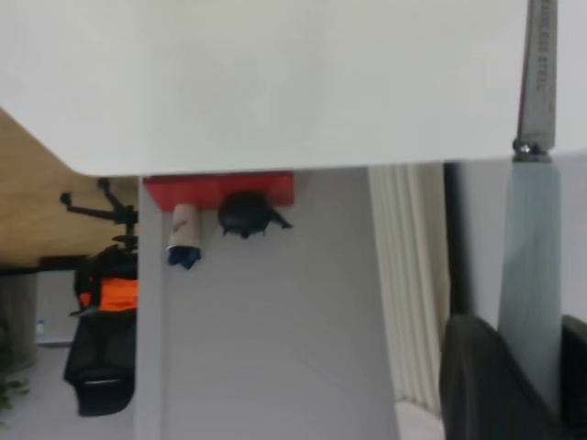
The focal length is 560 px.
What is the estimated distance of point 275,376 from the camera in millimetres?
1526

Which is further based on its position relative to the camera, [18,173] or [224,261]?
[18,173]

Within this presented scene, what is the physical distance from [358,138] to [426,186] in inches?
28.18

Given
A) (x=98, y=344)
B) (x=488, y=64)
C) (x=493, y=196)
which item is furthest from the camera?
(x=98, y=344)

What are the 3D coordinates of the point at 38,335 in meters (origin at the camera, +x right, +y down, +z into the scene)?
(-2.978, 1.247, 6.464)

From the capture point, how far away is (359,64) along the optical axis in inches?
17.19

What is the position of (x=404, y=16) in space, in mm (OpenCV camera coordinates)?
(70, -141, 377)

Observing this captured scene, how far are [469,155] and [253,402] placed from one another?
1.073 m

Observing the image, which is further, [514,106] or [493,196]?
[493,196]

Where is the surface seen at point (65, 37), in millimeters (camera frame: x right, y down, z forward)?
(-159, -129, 385)

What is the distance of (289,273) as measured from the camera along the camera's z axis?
1.590 m

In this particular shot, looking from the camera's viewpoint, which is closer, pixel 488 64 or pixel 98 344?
pixel 488 64

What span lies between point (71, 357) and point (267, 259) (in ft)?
9.390

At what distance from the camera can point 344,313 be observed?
61.58 inches

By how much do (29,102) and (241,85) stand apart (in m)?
0.180

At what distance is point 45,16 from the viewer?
0.361 metres

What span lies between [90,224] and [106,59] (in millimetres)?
4708

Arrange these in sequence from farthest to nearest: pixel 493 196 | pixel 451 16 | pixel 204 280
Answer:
pixel 204 280
pixel 493 196
pixel 451 16

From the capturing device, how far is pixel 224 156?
621 mm

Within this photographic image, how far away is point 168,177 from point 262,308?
0.447 m

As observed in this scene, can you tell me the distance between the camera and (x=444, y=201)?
1.271 meters

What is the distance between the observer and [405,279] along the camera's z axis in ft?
4.221

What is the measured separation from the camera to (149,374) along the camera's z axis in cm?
152.9
